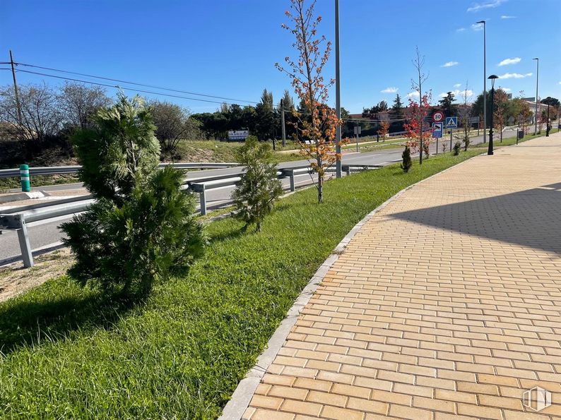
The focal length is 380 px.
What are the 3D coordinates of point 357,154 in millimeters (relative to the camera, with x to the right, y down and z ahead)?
(8076, -5880, 40156)

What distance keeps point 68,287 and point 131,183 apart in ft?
6.41

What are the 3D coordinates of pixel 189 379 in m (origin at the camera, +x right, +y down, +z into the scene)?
(-0.65, 1.21, 2.72)

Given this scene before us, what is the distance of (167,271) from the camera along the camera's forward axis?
3742mm

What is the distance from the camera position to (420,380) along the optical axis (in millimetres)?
2723

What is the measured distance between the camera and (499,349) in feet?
10.0

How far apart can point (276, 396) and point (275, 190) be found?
15.0ft

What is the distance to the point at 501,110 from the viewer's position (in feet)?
143

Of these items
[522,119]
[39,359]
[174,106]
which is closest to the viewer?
[39,359]

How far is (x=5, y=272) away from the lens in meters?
5.50

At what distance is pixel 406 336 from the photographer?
3.32 m

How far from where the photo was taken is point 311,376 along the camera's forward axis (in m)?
2.83

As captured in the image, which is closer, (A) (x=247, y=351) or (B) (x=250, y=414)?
(B) (x=250, y=414)

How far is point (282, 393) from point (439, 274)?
295 cm

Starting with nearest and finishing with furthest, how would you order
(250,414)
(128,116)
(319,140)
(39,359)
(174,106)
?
(250,414) < (39,359) < (128,116) < (319,140) < (174,106)

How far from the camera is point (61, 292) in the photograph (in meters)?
4.50

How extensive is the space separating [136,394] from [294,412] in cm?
106

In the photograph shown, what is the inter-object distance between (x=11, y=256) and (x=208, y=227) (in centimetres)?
335

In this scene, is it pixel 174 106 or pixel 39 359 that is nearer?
pixel 39 359

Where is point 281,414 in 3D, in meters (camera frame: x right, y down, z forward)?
(0.01, 1.32, 2.46)

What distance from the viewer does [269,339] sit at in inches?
131

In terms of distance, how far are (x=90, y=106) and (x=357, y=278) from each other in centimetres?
2771

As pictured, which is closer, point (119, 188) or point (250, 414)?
point (250, 414)
